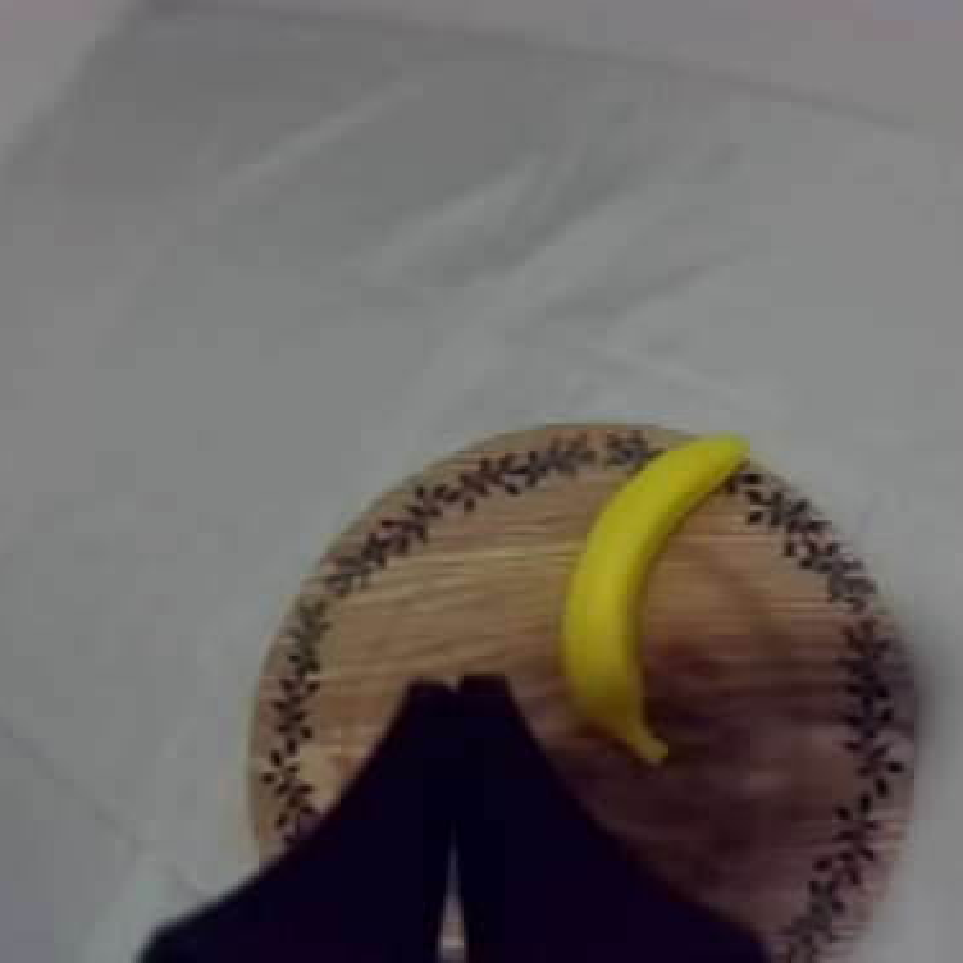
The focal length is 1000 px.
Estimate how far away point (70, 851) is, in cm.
48.2
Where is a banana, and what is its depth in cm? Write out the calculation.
Position in the image: (682, 477)
Endpoints: (602, 727), (676, 447)
Size in pixels = √((676 - 602)² + (727 - 447)²) = 290 px
Actual size ≈ 12.6 cm
Depth = focal length × actual size / size in pixels = 1000 × 12.6 / 290 = 43.4 cm
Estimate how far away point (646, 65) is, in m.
0.58
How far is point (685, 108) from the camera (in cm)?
56.0
